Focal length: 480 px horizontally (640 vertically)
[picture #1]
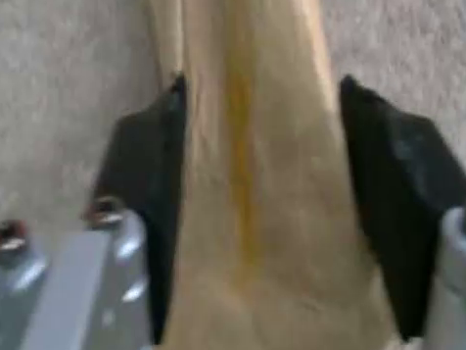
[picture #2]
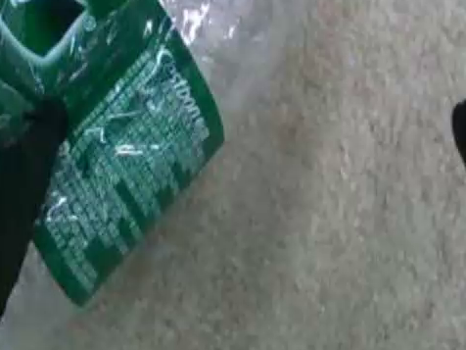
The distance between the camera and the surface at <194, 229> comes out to 163 millimeters.
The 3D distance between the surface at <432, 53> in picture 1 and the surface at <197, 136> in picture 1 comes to 147 millimeters.
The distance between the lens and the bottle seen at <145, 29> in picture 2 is 114 millimeters.
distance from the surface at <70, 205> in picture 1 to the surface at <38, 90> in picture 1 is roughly 30 millimeters
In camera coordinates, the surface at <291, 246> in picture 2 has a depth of 168 millimeters.
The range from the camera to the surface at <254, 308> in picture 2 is 163 millimeters.
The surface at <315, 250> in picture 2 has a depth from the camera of 169 millimeters.
